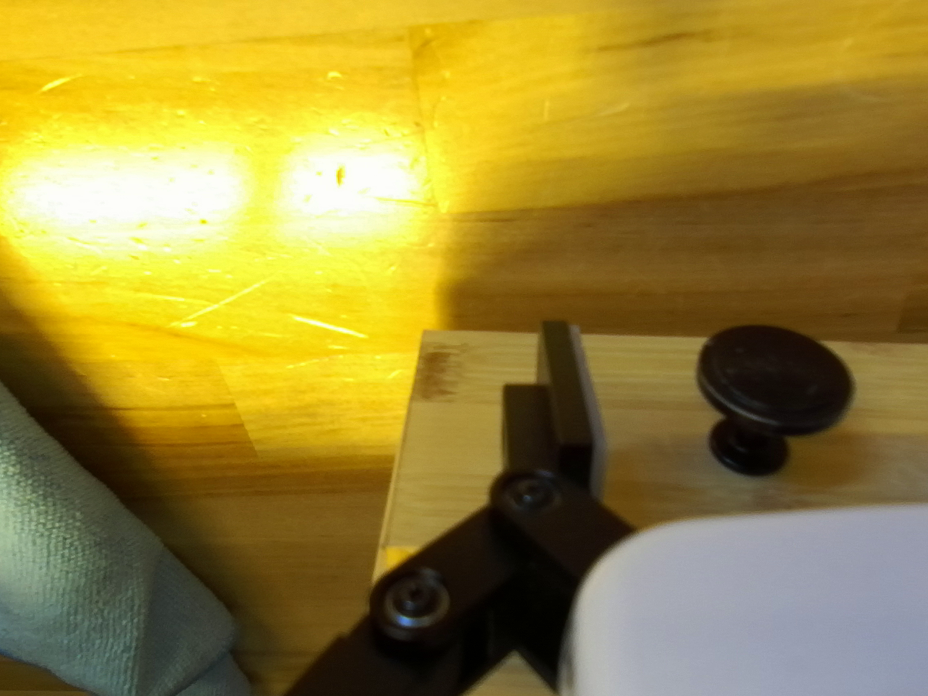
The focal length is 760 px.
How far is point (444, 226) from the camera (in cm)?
19.4
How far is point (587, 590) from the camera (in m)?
0.073
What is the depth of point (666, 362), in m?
0.182
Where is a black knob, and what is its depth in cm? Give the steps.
Location: (772, 376)
Edge pixels: (715, 407), (852, 381)
Size in pixels = sqrt((852 - 715)^2 + (407 - 381)^2) = 139 px
True size: about 2.6 cm
Distance = focal length * true size / size in pixels = 760 * 2.6 / 139 = 14.2 cm
